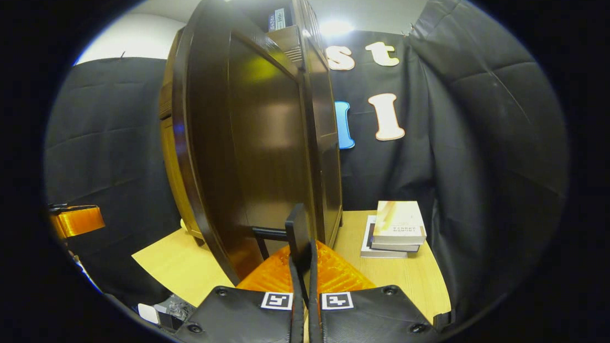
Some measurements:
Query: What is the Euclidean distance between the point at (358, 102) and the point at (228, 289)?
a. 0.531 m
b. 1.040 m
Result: b
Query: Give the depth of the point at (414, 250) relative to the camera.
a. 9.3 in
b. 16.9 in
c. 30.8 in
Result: b
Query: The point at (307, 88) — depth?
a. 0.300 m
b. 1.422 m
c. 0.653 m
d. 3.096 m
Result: a
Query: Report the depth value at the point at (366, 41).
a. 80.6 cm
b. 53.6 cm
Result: a
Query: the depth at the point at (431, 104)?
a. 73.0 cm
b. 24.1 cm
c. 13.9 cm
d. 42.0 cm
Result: a
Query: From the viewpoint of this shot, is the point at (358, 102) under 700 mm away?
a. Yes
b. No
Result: b
